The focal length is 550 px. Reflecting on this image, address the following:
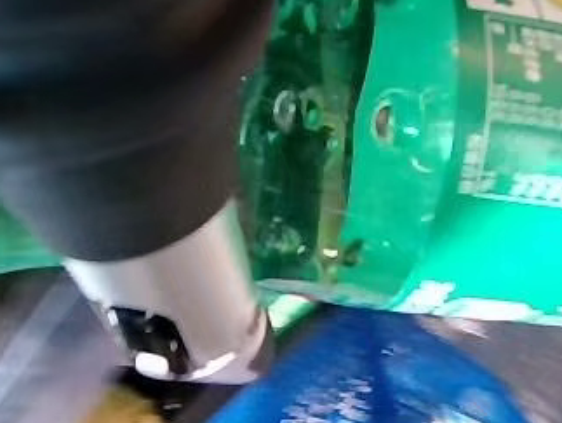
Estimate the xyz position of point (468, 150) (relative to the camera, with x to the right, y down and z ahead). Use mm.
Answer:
(36, -12, 105)

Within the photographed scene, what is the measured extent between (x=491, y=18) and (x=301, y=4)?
38 millimetres

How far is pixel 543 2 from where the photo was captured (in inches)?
4.46

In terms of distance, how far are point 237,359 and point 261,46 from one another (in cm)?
5.5

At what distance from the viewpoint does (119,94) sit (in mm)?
55

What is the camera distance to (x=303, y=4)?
0.106 m

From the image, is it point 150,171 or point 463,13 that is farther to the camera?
point 463,13

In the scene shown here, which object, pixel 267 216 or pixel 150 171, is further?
pixel 267 216

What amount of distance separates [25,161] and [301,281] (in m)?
0.068

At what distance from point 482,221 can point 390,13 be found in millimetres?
45

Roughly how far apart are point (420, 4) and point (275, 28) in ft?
0.096

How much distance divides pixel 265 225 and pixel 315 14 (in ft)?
0.142

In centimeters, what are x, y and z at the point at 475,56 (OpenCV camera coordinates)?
(3.8, -3.0, 10.5)

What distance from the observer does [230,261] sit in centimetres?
8.4

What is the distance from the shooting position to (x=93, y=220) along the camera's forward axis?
0.069 meters

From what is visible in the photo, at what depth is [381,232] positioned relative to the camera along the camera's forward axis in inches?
4.28

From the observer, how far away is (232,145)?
0.233 feet

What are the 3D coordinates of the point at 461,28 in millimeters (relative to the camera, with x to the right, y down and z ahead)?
(35, -36, 106)

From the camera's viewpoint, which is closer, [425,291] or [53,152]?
[53,152]

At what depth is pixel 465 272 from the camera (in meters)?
0.114

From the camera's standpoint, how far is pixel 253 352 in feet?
0.324
